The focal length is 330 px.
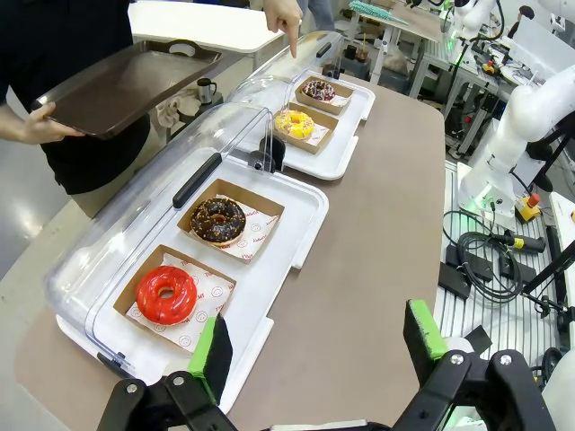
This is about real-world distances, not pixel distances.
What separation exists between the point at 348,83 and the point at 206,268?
0.734 metres

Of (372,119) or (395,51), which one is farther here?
(395,51)

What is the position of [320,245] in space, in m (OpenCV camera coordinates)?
(0.059, 0.045, 0.573)

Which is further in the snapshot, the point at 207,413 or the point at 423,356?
the point at 423,356

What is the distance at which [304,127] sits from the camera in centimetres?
74.2

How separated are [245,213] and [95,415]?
0.421 m

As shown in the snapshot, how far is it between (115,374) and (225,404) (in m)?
0.169

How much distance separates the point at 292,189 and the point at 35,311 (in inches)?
58.31

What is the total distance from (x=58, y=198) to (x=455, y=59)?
2977mm

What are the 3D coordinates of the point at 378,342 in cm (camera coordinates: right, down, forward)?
(14.4, 19.1, 47.2)

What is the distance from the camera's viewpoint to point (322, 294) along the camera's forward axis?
1.687 ft

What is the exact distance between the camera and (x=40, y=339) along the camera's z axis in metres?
0.385

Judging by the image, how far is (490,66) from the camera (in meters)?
1.984

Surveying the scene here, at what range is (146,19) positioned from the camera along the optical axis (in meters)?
1.285

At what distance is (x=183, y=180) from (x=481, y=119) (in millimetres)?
2554

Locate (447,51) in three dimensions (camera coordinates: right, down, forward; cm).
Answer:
(136.4, -143.3, 226.8)

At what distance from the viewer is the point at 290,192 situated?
623mm

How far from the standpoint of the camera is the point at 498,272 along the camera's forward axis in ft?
2.513

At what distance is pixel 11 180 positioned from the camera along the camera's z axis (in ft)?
5.440

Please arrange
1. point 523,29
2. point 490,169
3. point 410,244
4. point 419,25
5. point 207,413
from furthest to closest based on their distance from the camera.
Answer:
point 419,25 → point 523,29 → point 490,169 → point 410,244 → point 207,413

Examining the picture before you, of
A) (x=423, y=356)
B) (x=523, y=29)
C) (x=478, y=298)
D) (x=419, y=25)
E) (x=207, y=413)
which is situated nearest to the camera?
(x=207, y=413)

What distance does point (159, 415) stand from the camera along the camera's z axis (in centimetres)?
8.8

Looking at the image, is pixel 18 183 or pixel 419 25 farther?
pixel 419 25
